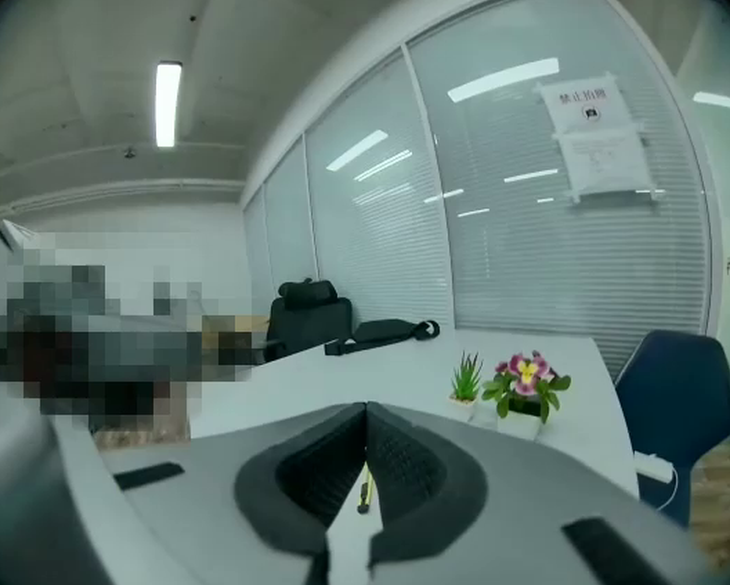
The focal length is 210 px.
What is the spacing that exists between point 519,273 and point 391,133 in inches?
37.41

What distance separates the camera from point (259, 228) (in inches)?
101.54

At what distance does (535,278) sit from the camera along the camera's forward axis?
0.647m

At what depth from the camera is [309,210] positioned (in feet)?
5.319

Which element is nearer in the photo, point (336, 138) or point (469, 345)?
point (469, 345)

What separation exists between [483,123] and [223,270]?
3627 millimetres

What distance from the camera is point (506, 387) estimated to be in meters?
0.254

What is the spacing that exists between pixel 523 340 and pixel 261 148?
3.205 m

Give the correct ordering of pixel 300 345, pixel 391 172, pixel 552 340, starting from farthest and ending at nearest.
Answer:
pixel 300 345 → pixel 391 172 → pixel 552 340

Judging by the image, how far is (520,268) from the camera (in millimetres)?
685

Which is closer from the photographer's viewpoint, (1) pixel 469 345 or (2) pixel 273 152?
(1) pixel 469 345

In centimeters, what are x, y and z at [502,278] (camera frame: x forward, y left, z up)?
(74.1, -54.6, 6.0)

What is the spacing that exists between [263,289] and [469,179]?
2756mm

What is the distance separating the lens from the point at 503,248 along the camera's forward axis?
72.0 centimetres

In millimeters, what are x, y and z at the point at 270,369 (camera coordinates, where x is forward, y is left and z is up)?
(682, 341, -275)

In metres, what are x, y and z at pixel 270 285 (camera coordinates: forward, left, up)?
(2.508, 1.195, 0.094)

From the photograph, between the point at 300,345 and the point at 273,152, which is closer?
the point at 300,345

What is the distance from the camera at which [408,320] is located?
43.10 inches

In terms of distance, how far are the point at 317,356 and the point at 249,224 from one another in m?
2.946

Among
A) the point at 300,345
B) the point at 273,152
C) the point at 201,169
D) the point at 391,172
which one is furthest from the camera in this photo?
the point at 201,169

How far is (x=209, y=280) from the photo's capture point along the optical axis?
286.0 cm

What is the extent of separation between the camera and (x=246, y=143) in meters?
2.703

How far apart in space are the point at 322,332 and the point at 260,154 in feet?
8.237
